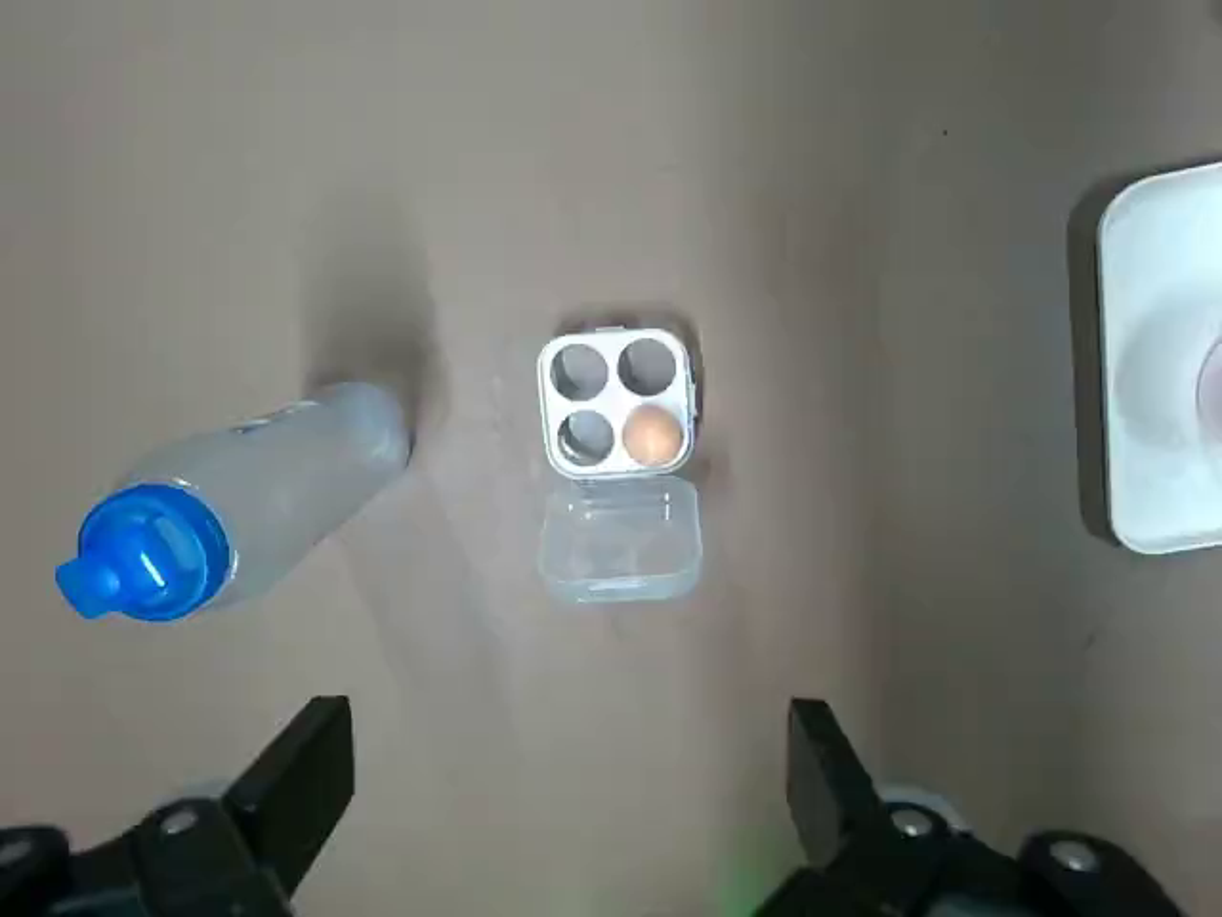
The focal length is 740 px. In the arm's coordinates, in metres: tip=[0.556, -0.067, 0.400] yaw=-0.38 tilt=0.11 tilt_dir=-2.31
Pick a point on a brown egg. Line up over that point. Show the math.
Brown egg: pixel (652, 428)
Spot straight below the gripper: (633, 419)
Offset right in the picture ≈ 0.013 m
Offset up in the picture ≈ -0.006 m
Picture right, in the arm's axes = (cos(yaw), sin(yaw)) = (cos(-0.38), sin(-0.38)) = (0.929, -0.371)
Picture up, in the arm's axes = (-sin(yaw), cos(yaw)) = (0.371, 0.929)
Move = offset right × picture right + offset up × picture up = 0.013 × (0.929, -0.371) + (-0.006) × (0.371, 0.929) = (0.010, -0.010) m
Goal = tip + move = (0.556, -0.067) + (0.010, -0.010) = (0.566, -0.077) m
Distance to move = √(0.010² + (-0.010)²) = 0.014 m
Lined up already (within 0.02 m)? 0.014 < 0.02, so yes
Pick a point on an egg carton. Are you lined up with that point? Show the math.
Egg carton: pixel (600, 373)
Spot straight below the gripper: (633, 419)
Offset right in the picture ≈ -0.024 m
Offset up in the picture ≈ 0.029 m
Picture right, in the arm's axes = (cos(yaw), sin(yaw)) = (cos(-0.38), sin(-0.38)) = (0.929, -0.371)
Picture up, in the arm's axes = (-sin(yaw), cos(yaw)) = (0.371, 0.929)
Move = offset right × picture right + offset up × picture up = -0.024 × (0.929, -0.371) + 0.029 × (0.371, 0.929) = (-0.012, 0.036) m
Goal = tip + move = (0.556, -0.067) + (-0.012, 0.036) = (0.544, -0.031) m
Distance to move = √((-0.012)² + 0.036²) = 0.038 m
Lined up (within 0.02 m)? 0.038 ≥ 0.02, so no
